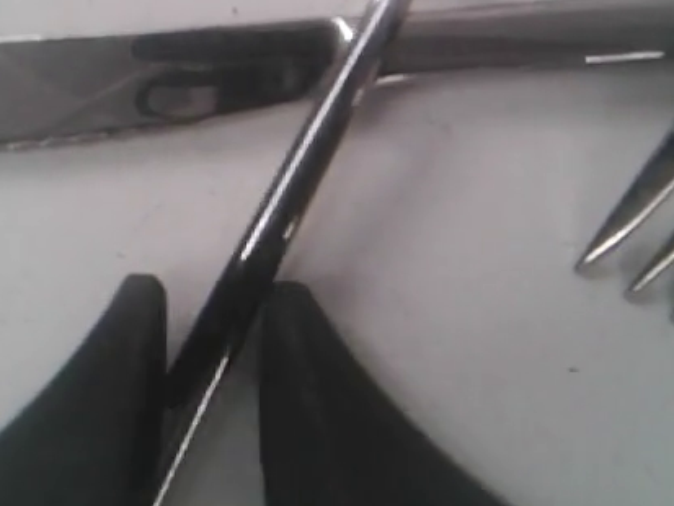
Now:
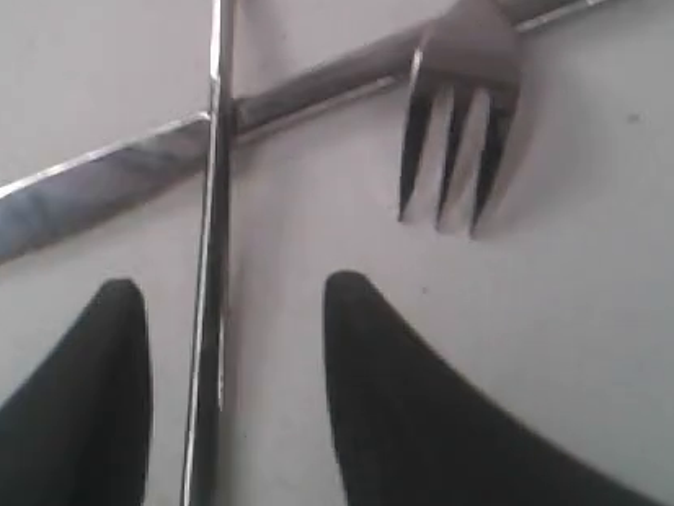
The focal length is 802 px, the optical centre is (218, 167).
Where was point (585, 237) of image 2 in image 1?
out of view
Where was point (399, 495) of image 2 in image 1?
on the gripper
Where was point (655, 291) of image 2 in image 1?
out of view
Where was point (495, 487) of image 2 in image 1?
on the gripper
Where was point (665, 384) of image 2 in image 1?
out of view
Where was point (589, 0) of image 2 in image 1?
out of view
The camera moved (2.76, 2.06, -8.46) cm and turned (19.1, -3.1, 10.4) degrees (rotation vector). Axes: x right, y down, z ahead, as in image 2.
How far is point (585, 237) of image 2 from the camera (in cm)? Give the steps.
In image 1: out of view, so can't triangulate
Depth by eye ~ 19.1 cm
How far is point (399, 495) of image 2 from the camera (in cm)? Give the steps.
In image 1: it moves with the camera, so can't triangulate
Depth by eye ~ 7.8 cm
